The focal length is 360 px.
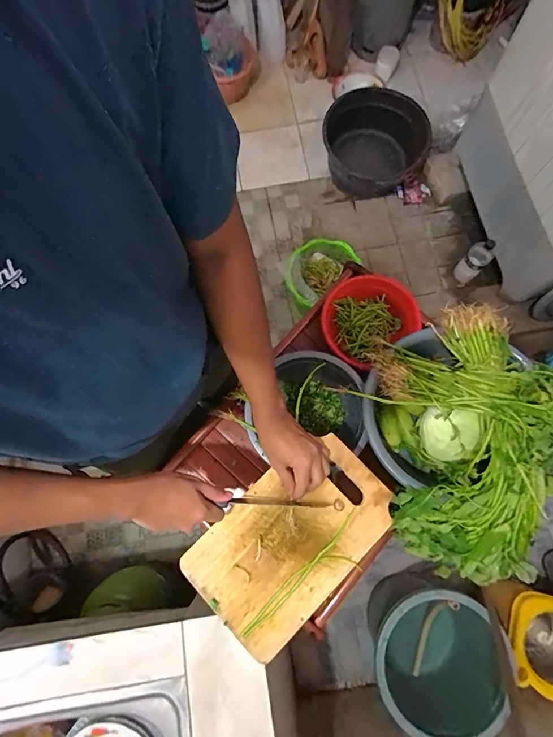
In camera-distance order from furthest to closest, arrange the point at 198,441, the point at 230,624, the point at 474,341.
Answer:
the point at 198,441 → the point at 474,341 → the point at 230,624

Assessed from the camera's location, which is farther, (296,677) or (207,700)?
(296,677)

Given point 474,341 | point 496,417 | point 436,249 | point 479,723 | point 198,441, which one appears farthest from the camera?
point 436,249

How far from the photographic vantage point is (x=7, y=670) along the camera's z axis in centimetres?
59.7

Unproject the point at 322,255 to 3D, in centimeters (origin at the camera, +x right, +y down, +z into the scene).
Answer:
(15.9, -39.6, 127.3)

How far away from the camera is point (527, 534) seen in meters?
0.546

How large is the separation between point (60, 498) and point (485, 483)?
0.586m

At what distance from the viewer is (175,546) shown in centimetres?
123.2

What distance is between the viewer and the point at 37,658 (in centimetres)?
60.2

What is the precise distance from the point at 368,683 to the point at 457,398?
1.078 meters

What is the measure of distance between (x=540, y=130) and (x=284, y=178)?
3.003ft

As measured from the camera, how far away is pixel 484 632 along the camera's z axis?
43.34 inches

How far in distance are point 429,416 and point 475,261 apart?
0.981 meters

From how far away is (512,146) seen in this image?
1.121 metres

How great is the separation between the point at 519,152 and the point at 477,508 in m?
1.120

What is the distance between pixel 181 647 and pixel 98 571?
0.787m

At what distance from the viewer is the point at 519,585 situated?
1163 millimetres

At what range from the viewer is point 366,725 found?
0.979 meters

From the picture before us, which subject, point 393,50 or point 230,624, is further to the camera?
point 393,50

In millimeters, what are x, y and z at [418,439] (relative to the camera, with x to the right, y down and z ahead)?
(269, 136, 691)

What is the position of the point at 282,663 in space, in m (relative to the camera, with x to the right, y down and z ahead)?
(0.019, 0.940, 1.163)

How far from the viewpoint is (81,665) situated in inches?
23.71
